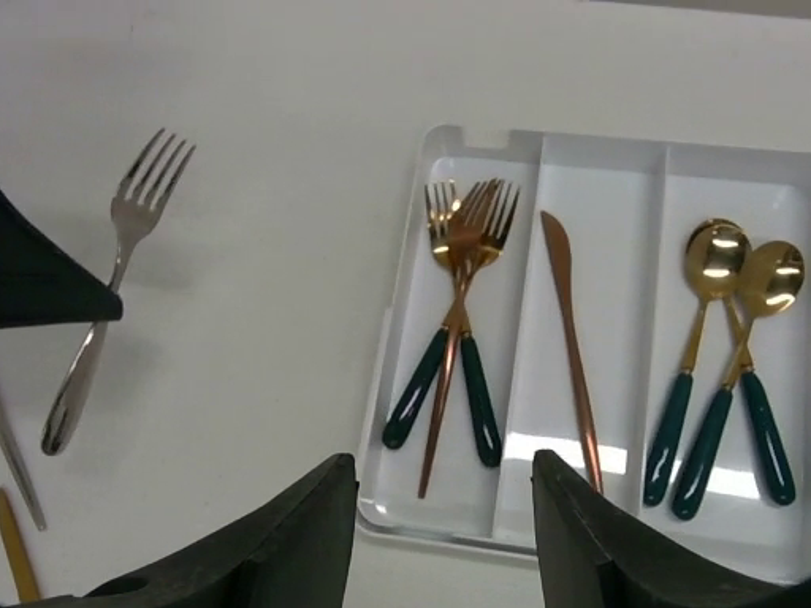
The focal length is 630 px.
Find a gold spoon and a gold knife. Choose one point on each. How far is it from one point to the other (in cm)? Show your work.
Gold spoon: pixel (770, 281), depth ≈ 37.6 cm
Gold knife: pixel (559, 249), depth ≈ 42.0 cm
Offset across the image ≈ 12.5 cm
Depth offset = 42.0 - 37.6 = 4.4 cm
Total distance = sqrt(offset across the image^2 + depth offset^2) = sqrt(12.5^2 + 4.4^2) = 13.3 cm
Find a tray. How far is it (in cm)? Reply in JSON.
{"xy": [629, 198], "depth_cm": 42.6}
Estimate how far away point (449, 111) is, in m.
0.459
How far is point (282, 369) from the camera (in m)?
0.424
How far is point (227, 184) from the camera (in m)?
0.461
